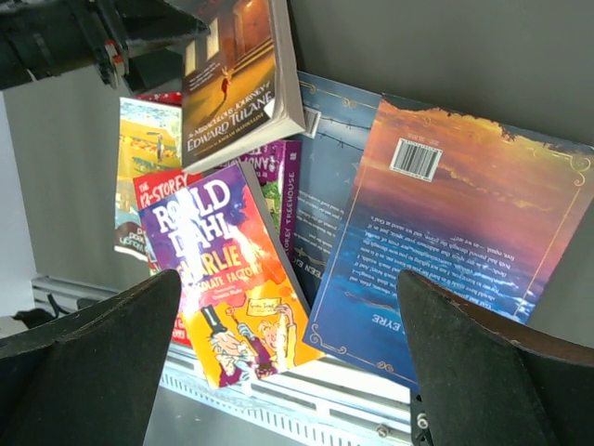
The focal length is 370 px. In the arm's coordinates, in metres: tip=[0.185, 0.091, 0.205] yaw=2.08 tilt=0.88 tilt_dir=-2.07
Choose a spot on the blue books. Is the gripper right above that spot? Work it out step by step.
Blue books: at (455, 232)
Where the gripper would land: (399, 226)
Offset right in the picture ≈ 0.038 m
Offset up in the picture ≈ -0.001 m
Picture right, in the arm's axes = (cos(yaw), sin(yaw)) = (cos(2.08), sin(2.08)) = (-0.487, 0.873)
Picture up, in the arm's axes = (-sin(yaw), cos(yaw)) = (-0.873, -0.487)
Move = offset right × picture right + offset up × picture up = 0.038 × (-0.487, 0.873) + (-0.001) × (-0.873, -0.487) = (-0.018, 0.034) m
New position = tip + move = (0.185, 0.091) + (-0.018, 0.034) = (0.167, 0.125) m
Distance to move = √((-0.018)² + 0.034²) = 0.038 m
Lined up (within 0.02 m)? 0.038 ≥ 0.02, so no
